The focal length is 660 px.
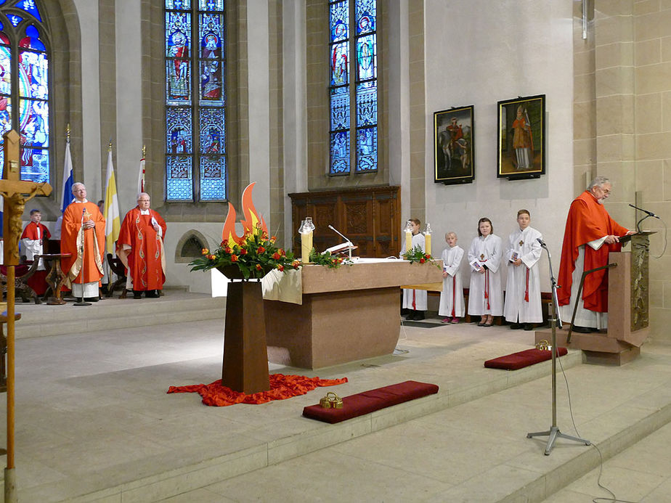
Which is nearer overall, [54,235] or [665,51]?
[665,51]

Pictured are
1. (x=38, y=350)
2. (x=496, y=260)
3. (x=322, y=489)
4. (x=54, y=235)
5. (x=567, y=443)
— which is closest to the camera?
(x=322, y=489)

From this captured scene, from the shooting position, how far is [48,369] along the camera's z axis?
6.53 metres

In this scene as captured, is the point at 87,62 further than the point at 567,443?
Yes

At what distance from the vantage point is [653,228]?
29.8ft

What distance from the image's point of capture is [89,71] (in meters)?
13.3

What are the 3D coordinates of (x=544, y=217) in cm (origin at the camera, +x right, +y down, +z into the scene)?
(321, -52, 1020)

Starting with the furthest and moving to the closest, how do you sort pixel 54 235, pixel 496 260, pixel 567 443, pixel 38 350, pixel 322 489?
1. pixel 54 235
2. pixel 496 260
3. pixel 38 350
4. pixel 567 443
5. pixel 322 489

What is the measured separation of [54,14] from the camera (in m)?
13.2

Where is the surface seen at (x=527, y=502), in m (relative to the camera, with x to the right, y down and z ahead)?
(1.06, 1.38, 3.66)

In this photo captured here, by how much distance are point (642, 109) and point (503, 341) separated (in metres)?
3.82

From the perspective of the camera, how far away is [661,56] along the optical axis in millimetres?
8977

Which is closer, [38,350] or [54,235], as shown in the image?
[38,350]

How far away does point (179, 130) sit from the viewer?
14438 millimetres

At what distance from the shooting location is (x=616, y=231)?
779 centimetres

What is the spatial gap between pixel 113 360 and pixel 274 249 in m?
2.80

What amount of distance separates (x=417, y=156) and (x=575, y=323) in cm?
499

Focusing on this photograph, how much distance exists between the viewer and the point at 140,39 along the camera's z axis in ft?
45.2

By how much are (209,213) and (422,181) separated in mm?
4850

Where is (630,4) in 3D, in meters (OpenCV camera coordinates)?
(4.08, -3.41, 9.19)

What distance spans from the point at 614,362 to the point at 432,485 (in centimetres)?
451

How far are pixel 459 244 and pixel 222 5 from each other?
7.69 metres

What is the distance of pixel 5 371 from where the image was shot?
5.49 m
